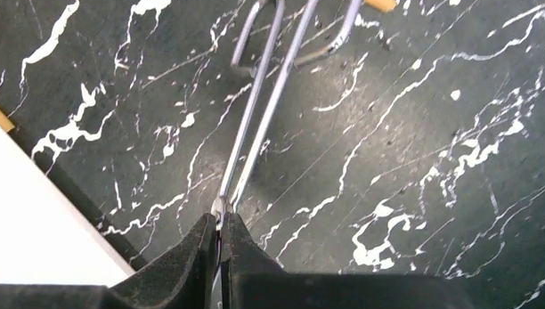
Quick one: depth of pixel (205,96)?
approximately 220 mm
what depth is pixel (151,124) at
approximately 224 mm
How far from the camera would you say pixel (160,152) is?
approximately 227 mm
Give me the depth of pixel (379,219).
approximately 232 mm
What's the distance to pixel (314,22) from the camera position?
approximately 211 mm
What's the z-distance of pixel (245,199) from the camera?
approximately 232 mm
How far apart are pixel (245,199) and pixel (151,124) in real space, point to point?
approximately 71 mm
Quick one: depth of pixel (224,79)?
approximately 218 mm
